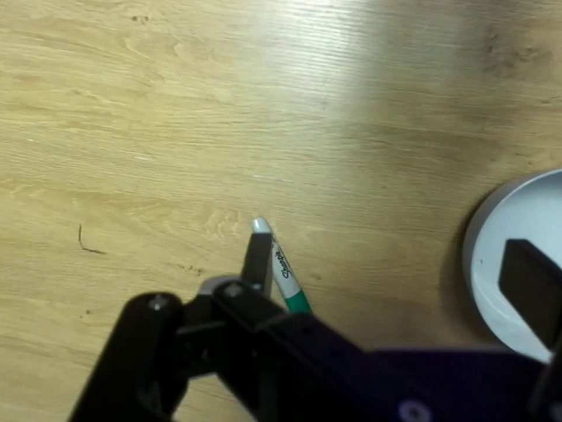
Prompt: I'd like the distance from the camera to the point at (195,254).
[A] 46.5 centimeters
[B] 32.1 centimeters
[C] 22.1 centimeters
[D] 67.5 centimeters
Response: A

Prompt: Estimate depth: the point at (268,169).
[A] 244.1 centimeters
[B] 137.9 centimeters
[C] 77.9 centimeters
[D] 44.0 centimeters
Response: D

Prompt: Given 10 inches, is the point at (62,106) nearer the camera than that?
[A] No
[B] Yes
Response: A

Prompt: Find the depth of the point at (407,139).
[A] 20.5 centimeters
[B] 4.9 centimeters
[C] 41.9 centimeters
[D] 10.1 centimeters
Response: C

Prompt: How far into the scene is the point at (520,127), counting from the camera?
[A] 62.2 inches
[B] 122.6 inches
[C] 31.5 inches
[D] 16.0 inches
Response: D

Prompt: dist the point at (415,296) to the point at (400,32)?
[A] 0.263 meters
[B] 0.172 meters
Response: A

